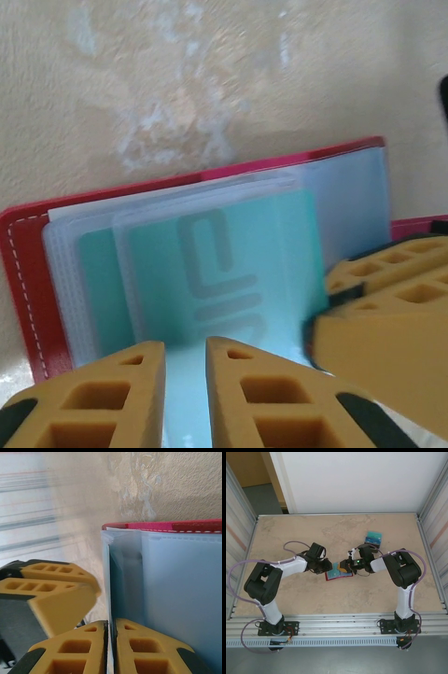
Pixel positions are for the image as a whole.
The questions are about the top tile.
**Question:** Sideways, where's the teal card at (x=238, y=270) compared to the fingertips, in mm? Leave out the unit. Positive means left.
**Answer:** -16

